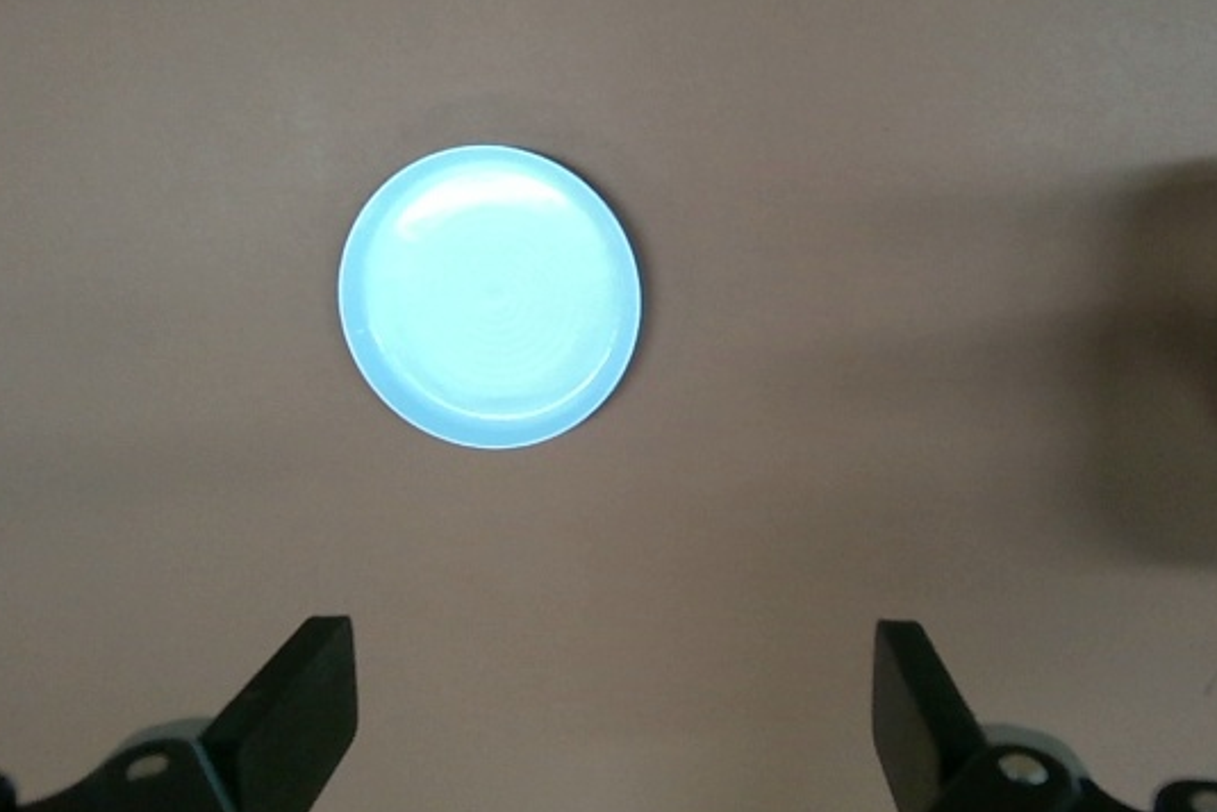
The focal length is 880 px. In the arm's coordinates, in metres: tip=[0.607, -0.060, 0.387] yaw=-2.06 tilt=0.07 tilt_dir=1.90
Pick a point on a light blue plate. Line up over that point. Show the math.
Light blue plate: at (487, 271)
Spot straight below the gripper: (683, 349)
Offset right in the image: about -0.119 m
Offset up in the image: about 0.051 m
Image right, in the arm's axes = (cos(yaw), sin(yaw)) = (cos(-2.06), sin(-2.06)) = (-0.470, -0.883)
Image up, in the arm's axes = (-sin(yaw), cos(yaw)) = (0.883, -0.470)
Move = offset right * image right + offset up * image up = -0.119 * (-0.470, -0.883) + 0.051 * (0.883, -0.470) = (0.101, 0.081) m
New position = tip + move = (0.607, -0.060) + (0.101, 0.081) = (0.708, 0.021) m
Length of the move = sqrt(0.101^2 + 0.081^2) = 0.129 m
Lined up before moving (within 0.02 m)? 0.129 >= 0.02, so no
